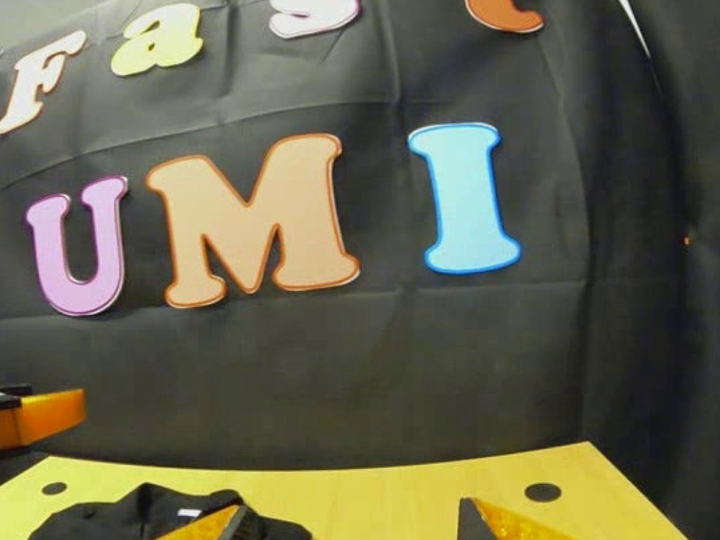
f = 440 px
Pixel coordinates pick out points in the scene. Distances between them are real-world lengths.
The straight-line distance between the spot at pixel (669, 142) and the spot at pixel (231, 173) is 0.876 metres.
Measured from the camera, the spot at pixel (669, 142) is 0.727 metres away.
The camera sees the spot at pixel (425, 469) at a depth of 0.640 metres.
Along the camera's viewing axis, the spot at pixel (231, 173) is 0.767 metres out.
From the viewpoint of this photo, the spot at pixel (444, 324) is 0.732 metres away.
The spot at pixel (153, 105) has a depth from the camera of 0.798 metres.
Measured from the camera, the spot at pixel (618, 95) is 0.737 metres away.
